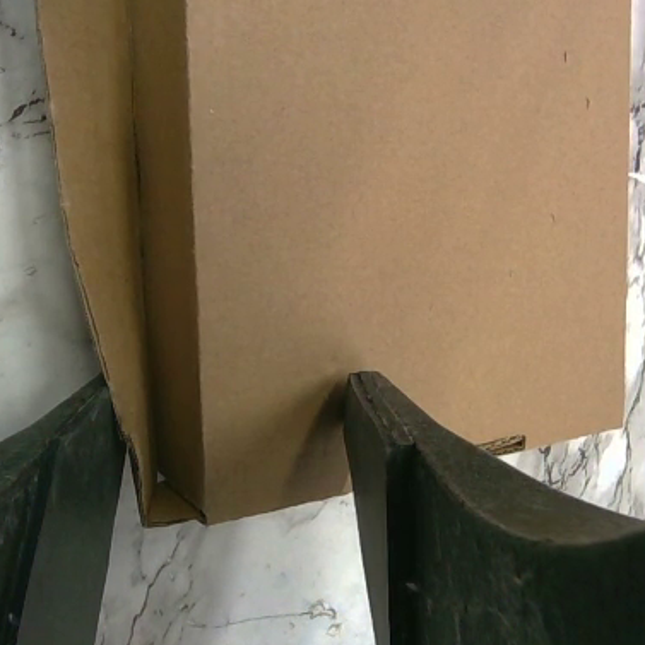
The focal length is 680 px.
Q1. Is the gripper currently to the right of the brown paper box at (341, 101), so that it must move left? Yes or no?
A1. no

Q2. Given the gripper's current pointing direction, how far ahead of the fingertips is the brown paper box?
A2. About 4.1 centimeters, forward only.

